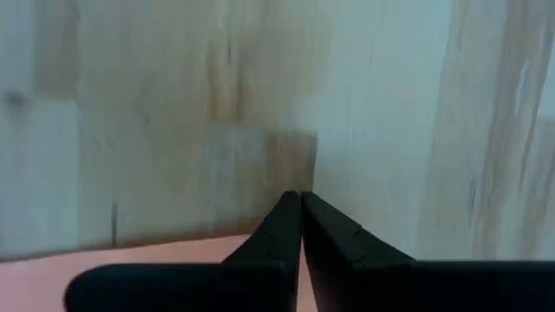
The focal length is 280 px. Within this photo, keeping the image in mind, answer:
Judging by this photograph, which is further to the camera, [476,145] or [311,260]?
[476,145]

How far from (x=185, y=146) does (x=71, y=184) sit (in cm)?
4.2

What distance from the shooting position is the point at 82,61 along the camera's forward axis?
95 millimetres

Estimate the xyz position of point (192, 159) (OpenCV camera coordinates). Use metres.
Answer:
(-0.030, 0.001, 0.102)

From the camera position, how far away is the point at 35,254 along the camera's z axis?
0.100 meters

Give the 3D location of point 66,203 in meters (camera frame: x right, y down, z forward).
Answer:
(-0.075, 0.016, 0.099)

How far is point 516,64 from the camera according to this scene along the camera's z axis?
109mm

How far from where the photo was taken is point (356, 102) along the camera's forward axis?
105mm

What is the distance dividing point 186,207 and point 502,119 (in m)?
0.128

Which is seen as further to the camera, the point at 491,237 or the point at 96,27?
the point at 491,237

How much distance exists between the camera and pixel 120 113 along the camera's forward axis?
98 millimetres

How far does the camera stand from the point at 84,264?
100mm

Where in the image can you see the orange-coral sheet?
(130, 260)

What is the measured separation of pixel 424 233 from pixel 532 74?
7.6 centimetres

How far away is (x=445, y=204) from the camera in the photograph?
11.3 centimetres

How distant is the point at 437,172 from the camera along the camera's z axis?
0.111m

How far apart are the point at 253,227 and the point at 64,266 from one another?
6.9 centimetres
